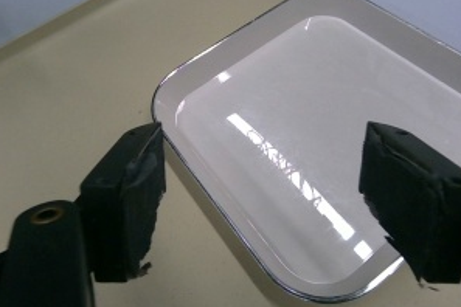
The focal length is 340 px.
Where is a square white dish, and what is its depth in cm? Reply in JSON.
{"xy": [264, 107], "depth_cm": 20.3}
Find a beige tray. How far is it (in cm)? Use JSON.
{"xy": [38, 107], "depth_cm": 23.3}
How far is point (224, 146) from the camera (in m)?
0.193
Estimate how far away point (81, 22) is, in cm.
27.6
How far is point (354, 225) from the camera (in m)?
0.158
